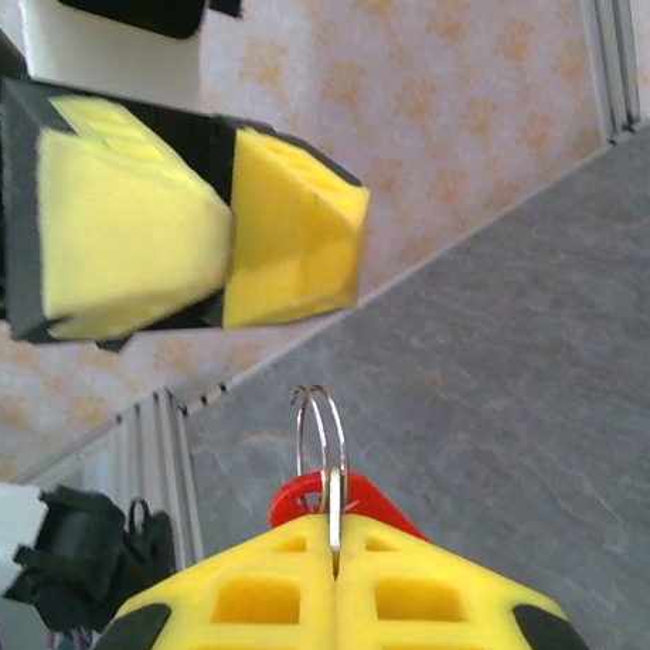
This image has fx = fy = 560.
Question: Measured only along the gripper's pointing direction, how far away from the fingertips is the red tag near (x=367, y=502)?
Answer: 1.6 centimetres

